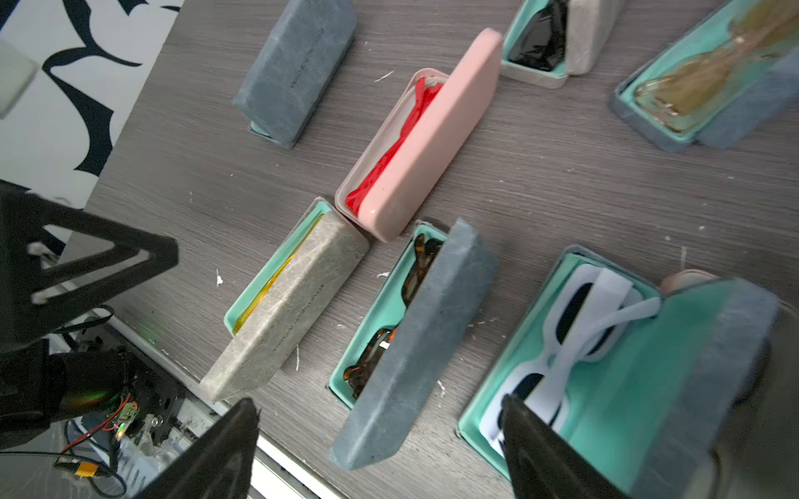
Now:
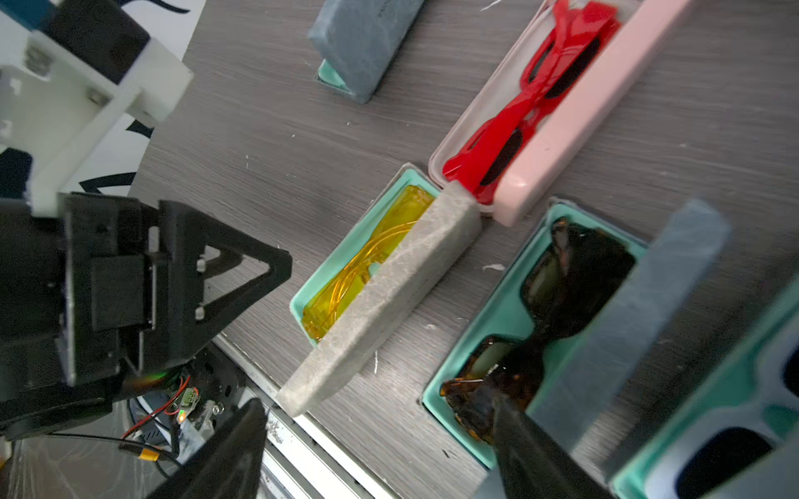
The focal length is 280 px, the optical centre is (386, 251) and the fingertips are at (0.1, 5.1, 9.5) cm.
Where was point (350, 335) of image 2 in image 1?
[256, 329]
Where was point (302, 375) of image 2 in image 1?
[219, 365]
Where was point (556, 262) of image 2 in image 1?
[419, 267]
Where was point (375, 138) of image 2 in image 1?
[298, 177]
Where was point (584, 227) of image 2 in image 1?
[439, 240]
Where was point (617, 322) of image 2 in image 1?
[421, 299]
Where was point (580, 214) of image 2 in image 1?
[435, 231]
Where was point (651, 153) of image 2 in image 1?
[482, 186]
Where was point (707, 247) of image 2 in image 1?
[463, 247]
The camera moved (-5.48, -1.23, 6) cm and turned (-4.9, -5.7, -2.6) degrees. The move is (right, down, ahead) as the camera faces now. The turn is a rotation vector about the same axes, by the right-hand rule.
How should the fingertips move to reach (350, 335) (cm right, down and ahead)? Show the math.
In image 1: (256, 329)
Lens distortion: small
With the camera's turn undone = (256, 329) rotated by (4.9, 5.7, 2.6) degrees = (288, 296)
Shift in x = 288 - 350 = -62 px
Pixels from centre = 288 - 386 = -98 px
Depth = (focal length * move right - pixels from centre * move ahead) / shift = (280 * (-5.48) - (-98) * 6) / (-62) = (-1534.4 - (-588)) / (-62) = -946.4 / (-62) = 15.3 cm
Right of the camera ~ -2.0 cm
Down from the camera ~ 4.3 cm
From the fingertips = (right, down, depth) - fingertips = (-2.0, 4.3, 15.3) - (0.1, 5.1, 9.5) = (-2.1, -0.8, 5.8) cm
If I closed now, would that point be between the fingertips? no
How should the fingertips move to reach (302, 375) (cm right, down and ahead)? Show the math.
In image 1: (219, 365)
Lens distortion: small
With the camera's turn undone = (219, 365) rotated by (4.9, 5.7, 2.6) degrees = (255, 327)
Shift in y = 327 - 375 = -48 px
Pixels from centre = 327 - 251 = 76 px
Depth = (focal length * move down - pixels from centre * move ahead) / shift = (280 * (-1.23) - 76 * 6) / (-48) = (-344.4 - 456) / (-48) = -800.4 / (-48) = 16.7 cm
Right of the camera ~ -5.0 cm
Down from the camera ~ 6.9 cm
From the fingertips = (right, down, depth) - fingertips = (-5.0, 6.9, 16.7) - (0.1, 5.1, 9.5) = (-5.1, 1.8, 7.2) cm
If I closed now, would that point be between the fingertips? no
